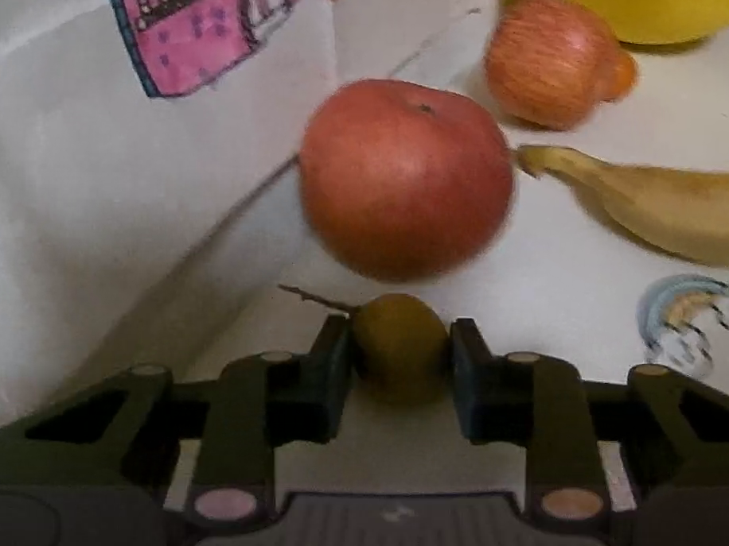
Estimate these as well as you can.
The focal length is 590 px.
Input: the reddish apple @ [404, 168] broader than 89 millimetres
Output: No.
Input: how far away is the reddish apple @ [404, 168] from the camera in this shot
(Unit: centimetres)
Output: 17.3 centimetres.
